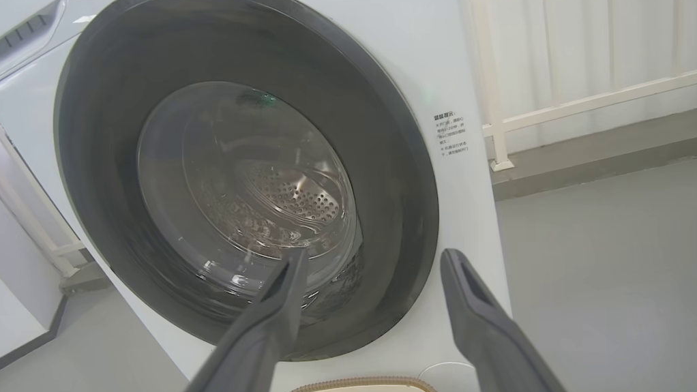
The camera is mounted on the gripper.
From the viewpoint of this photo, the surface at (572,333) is 0.615 metres away.
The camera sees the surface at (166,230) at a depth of 0.502 metres.
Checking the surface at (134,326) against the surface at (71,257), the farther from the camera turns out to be the surface at (71,257).
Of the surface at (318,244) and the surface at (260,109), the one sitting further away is the surface at (318,244).
